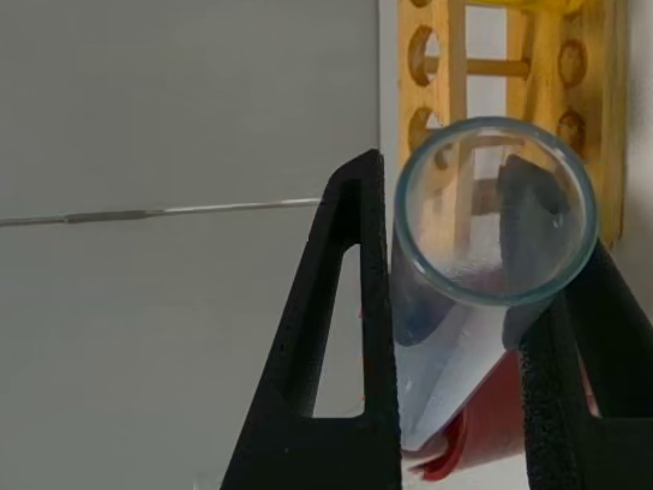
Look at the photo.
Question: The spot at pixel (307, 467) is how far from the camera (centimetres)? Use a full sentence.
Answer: Looking through the camera, the spot at pixel (307, 467) is about 7.8 cm away.

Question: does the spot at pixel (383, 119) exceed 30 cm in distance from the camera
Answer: Yes

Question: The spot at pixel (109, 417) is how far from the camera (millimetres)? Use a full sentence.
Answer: From where the picture was taken, the spot at pixel (109, 417) is about 472 mm away.

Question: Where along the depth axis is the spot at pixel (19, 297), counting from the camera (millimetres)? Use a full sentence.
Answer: Seen from the camera, the spot at pixel (19, 297) lies at a depth of 440 mm.

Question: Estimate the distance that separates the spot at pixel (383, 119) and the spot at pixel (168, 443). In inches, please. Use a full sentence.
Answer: The estimated distance from the spot at pixel (168, 443) to the spot at pixel (383, 119) is 9.7 in.

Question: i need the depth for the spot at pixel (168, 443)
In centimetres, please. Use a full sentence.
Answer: The spot at pixel (168, 443) sits 49.0 cm from the camera.

